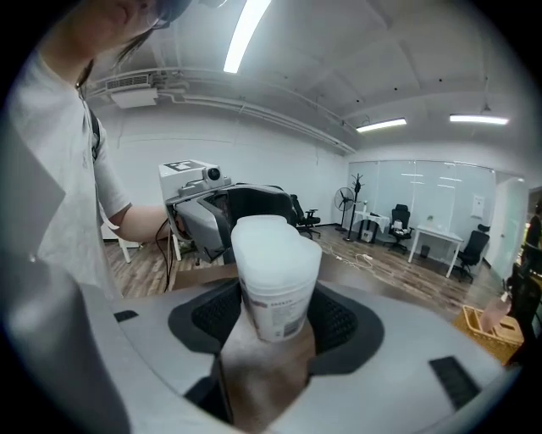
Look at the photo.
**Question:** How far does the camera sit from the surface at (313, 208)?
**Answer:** 381 centimetres

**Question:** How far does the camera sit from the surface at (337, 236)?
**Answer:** 329 centimetres

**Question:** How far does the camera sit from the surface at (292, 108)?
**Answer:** 261 centimetres

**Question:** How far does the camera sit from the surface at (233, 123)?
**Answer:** 236 centimetres

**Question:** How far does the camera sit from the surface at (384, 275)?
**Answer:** 154 centimetres

